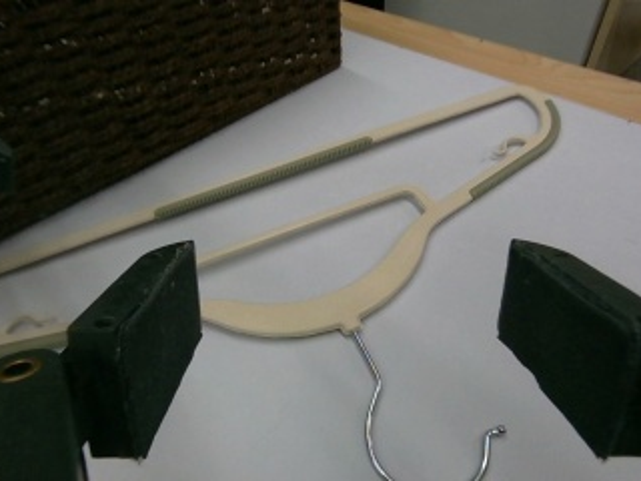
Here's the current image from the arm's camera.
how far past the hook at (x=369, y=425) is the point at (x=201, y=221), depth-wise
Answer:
0.093 m
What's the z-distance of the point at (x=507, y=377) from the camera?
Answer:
0.184 m
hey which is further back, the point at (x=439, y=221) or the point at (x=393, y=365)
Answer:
the point at (x=439, y=221)
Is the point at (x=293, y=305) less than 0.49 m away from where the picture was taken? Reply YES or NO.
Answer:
YES
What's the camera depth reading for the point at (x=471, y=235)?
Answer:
0.239 m
